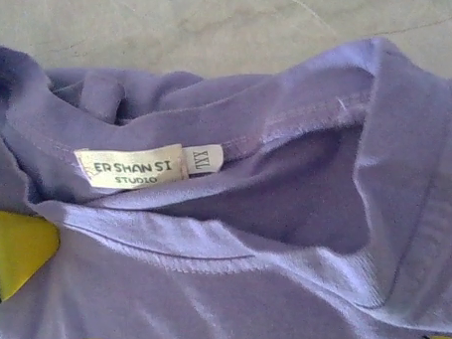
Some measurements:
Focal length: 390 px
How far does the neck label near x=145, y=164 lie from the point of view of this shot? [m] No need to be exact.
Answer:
roughly 0.14 meters
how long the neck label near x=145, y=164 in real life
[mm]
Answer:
roughly 53 millimeters
